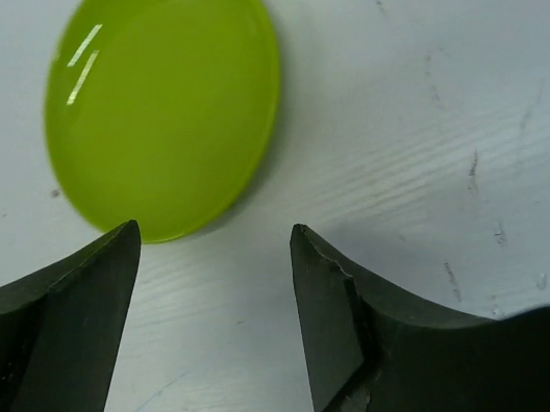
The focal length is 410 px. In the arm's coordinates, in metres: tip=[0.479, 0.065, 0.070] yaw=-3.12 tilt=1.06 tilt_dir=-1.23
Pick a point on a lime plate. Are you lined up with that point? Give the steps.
Lime plate: pixel (160, 107)
Where the gripper would land, going straight down: (270, 232)
Offset right in the image ≈ -0.060 m
Offset up in the image ≈ 0.066 m
Image right, in the arm's axes = (cos(yaw), sin(yaw)) = (cos(-3.12), sin(-3.12)) = (-1.000, -0.022)
Image up, in the arm's axes = (-sin(yaw), cos(yaw)) = (0.022, -1.000)
Move = offset right × image right + offset up × image up = -0.060 × (-1.000, -0.022) + 0.066 × (0.022, -1.000) = (0.061, -0.065) m
Goal = tip + move = (0.479, 0.065) + (0.061, -0.065) = (0.540, 0.000) m
Distance to move = √(0.061² + (-0.065)²) = 0.089 m
Lined up (within 0.02 m)? 0.089 ≥ 0.02, so no
